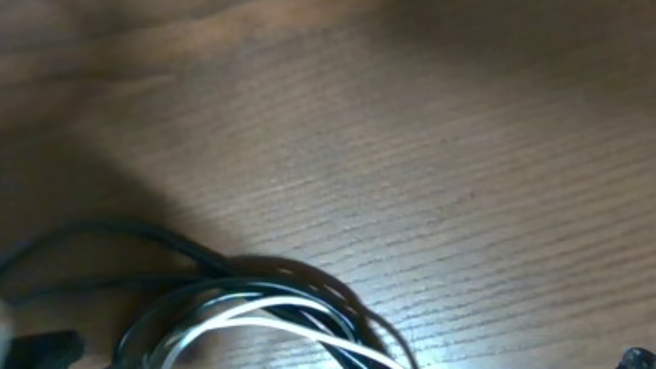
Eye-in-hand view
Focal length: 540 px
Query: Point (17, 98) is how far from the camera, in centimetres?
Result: 24.8 centimetres.
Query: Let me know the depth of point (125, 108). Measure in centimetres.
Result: 23.9 centimetres.
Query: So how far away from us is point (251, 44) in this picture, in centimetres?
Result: 22.8 centimetres.
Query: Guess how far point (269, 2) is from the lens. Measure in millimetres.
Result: 226 millimetres.
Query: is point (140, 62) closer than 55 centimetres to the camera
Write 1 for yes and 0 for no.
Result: 1
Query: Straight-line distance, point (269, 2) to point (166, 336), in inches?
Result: 5.8 inches.
